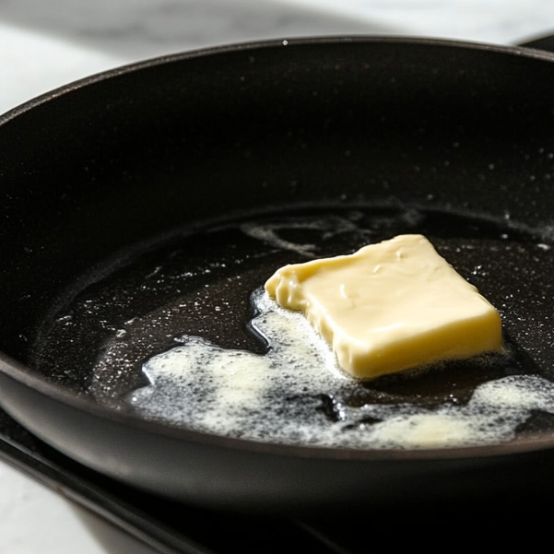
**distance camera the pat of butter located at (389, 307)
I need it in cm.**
Approx. 67.6 cm

